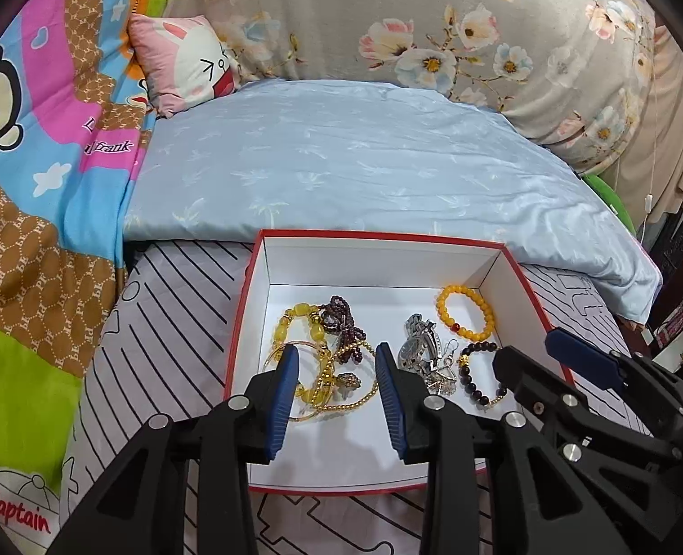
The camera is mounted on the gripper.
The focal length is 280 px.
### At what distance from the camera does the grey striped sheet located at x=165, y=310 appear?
218mm

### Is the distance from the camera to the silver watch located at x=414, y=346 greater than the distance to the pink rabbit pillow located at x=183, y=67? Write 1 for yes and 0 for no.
0

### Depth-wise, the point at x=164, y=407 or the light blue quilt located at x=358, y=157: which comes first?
the point at x=164, y=407

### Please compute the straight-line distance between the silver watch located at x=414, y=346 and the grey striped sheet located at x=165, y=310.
225mm

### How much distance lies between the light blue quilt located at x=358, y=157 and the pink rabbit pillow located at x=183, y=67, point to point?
576mm

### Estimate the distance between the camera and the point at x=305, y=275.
251mm

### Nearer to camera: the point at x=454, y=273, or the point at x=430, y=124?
the point at x=454, y=273

